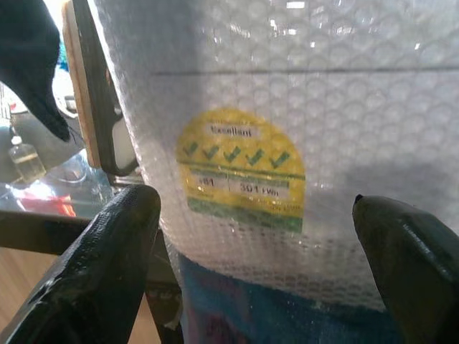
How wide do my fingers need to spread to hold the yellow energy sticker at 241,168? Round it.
It's about 8 cm across.
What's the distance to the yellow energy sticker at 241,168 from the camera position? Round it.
16 cm from the camera.
